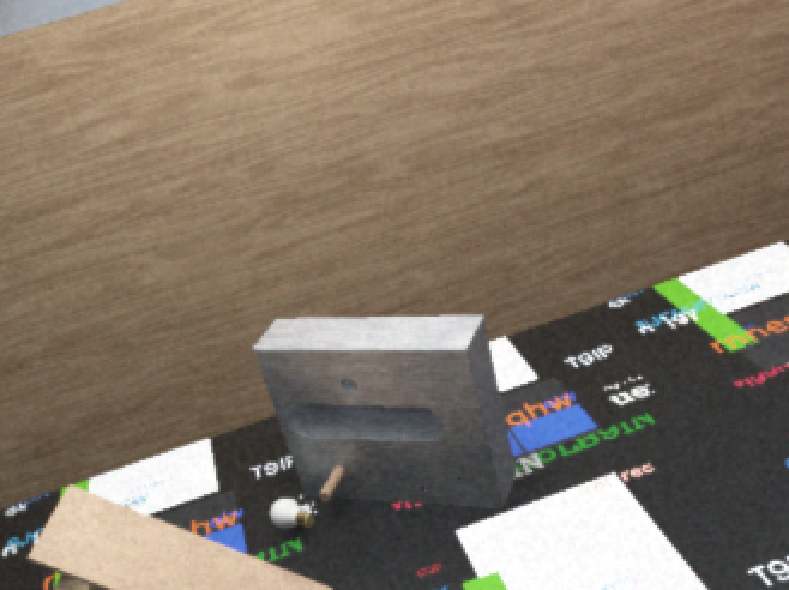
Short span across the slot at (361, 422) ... 4.1 centimeters
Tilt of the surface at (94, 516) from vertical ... 52°
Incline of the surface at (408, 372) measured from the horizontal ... 90°
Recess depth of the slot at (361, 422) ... 4.5 centimeters
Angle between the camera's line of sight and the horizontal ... 27°
